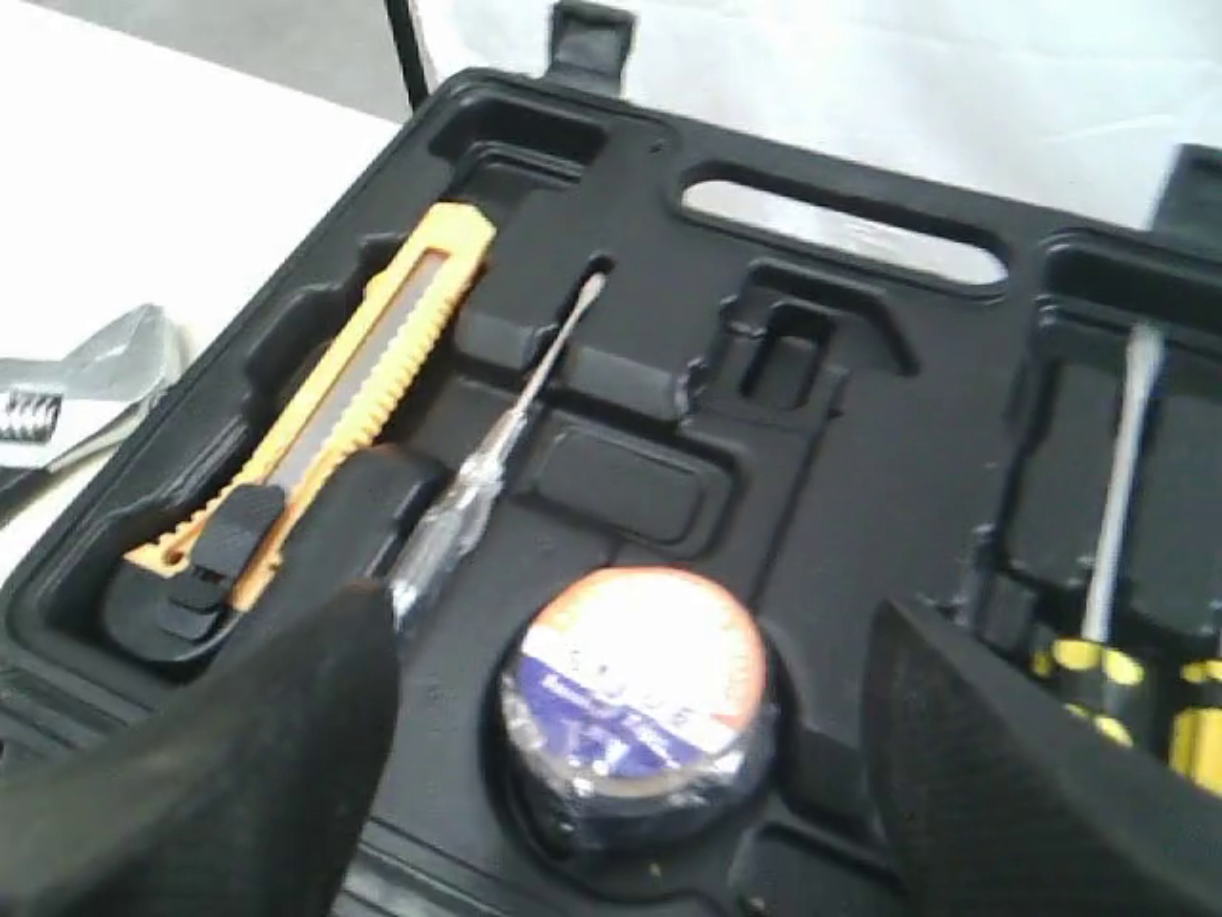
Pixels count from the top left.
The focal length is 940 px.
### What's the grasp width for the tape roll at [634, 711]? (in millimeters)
51 millimeters

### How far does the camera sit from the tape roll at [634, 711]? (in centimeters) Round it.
18 centimeters

